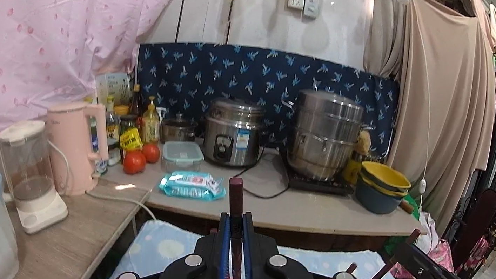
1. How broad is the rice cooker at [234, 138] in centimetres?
22.7
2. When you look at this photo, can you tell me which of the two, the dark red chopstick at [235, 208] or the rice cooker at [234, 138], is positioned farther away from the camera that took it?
rice cooker
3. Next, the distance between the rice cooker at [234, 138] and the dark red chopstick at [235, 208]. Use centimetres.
71.2
